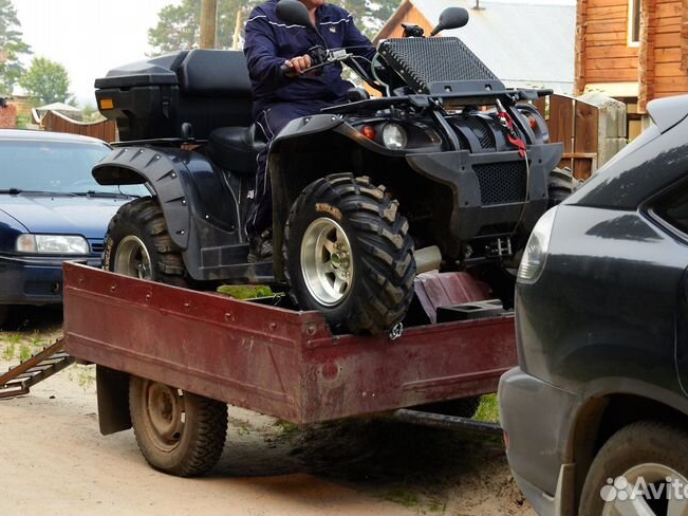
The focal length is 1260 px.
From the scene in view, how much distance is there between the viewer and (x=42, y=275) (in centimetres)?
1130

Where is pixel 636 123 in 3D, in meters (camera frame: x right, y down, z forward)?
(5.41, -2.49, 23.24)

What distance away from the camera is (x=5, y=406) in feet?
28.9

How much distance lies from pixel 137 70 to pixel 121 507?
2797mm

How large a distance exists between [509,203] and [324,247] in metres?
0.93

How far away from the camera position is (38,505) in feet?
20.5

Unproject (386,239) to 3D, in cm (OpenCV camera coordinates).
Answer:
(19, -8, 565)

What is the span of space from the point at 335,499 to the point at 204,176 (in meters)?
2.06

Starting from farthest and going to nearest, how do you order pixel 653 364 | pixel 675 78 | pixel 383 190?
1. pixel 675 78
2. pixel 383 190
3. pixel 653 364

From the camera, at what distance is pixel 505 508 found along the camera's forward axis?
6285mm

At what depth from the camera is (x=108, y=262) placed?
7569 mm

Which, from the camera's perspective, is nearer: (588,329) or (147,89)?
(588,329)

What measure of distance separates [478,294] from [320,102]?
138cm

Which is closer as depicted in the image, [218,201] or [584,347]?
[584,347]

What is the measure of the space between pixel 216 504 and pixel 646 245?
9.72 feet

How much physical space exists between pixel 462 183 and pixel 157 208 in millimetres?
2120

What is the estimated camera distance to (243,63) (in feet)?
25.7

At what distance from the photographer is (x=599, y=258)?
427cm

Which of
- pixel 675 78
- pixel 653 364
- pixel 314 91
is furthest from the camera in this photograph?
pixel 675 78

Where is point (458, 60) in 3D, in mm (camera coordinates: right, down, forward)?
(588, -1016, 6475)

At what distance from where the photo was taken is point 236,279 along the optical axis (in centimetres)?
706

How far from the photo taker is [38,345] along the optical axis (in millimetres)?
11224

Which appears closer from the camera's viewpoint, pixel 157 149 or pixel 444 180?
pixel 444 180
